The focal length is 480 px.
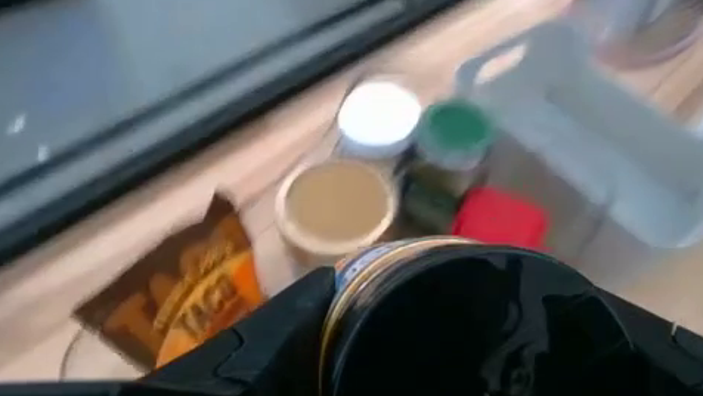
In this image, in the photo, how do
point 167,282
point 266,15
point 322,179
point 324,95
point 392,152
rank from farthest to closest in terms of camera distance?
point 266,15
point 324,95
point 392,152
point 322,179
point 167,282

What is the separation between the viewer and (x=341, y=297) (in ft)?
0.300

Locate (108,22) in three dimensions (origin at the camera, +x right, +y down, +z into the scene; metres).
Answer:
(-0.935, -0.678, 1.955)

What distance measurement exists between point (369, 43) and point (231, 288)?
310 mm

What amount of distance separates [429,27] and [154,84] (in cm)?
148.0

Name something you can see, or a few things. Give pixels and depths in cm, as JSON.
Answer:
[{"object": "green-lidded jar", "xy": [452, 129], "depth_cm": 27.1}]

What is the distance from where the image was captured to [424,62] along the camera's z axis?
47.4cm

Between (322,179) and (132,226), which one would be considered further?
(132,226)

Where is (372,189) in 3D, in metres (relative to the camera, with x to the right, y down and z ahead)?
(0.011, -0.004, 0.241)

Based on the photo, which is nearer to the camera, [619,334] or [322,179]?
[619,334]

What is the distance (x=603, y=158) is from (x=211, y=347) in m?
0.407

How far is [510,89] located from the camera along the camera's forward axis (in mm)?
412

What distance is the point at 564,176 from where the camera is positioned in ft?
0.944

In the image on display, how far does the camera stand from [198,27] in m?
1.940

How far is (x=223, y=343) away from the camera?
7.2cm

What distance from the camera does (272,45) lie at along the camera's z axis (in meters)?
1.873

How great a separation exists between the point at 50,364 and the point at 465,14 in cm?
48.5

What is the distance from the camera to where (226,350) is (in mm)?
70
